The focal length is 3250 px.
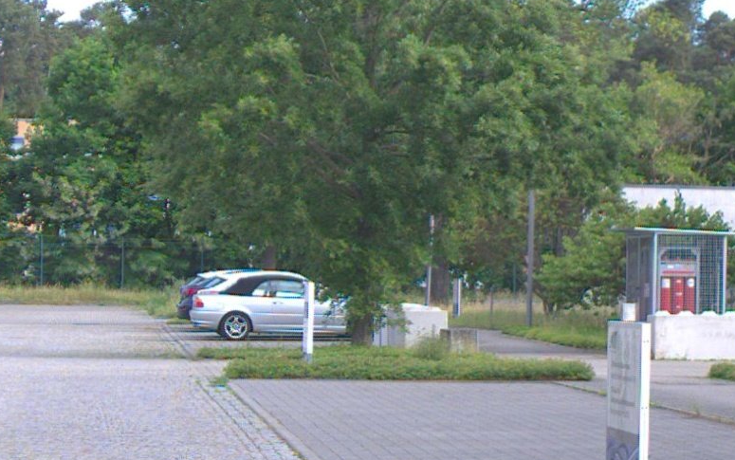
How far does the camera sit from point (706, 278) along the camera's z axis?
58.9m

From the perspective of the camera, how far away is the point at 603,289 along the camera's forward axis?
71.7 metres

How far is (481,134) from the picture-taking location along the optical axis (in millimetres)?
54701

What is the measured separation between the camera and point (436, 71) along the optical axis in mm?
53918

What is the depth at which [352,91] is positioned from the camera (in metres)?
55.0

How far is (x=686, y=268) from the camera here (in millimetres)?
58782

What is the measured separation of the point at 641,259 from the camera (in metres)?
70.7

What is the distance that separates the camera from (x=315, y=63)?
177 ft

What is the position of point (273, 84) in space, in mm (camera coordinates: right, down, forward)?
(-1750, -2669, 60427)

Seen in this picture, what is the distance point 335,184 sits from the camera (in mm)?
59876
